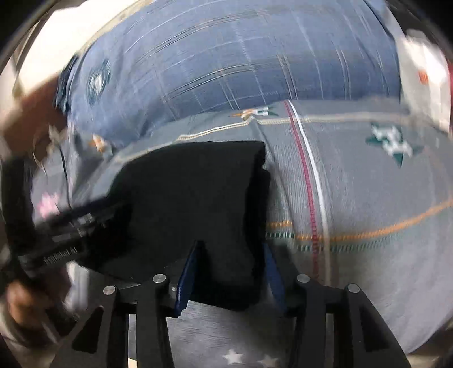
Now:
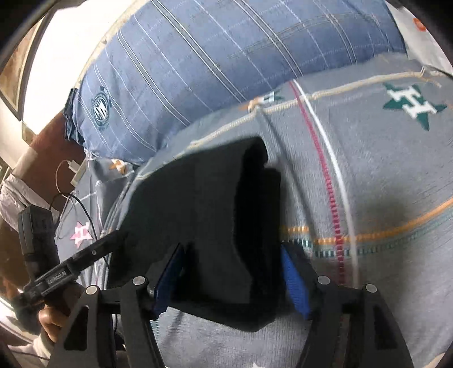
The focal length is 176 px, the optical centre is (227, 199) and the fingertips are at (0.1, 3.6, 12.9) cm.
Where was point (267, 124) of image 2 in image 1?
[261, 133]
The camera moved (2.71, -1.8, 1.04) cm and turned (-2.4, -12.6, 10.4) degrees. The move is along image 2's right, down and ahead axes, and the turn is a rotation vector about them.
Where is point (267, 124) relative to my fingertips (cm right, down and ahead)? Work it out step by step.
Match in image 1: (261, 133)
Lens distortion: too large to triangulate
Estimated depth ~ 22.2 cm
Right of the camera ~ 5.6 cm
Down from the camera ~ -10.4 cm
From the fingertips = (right, down, depth) - fingertips = (5.6, -10.4, 22.2) - (0.1, 3.6, 12.9) = (5.5, -14.0, 9.3) cm
Would closing now pinch that exact spot? no
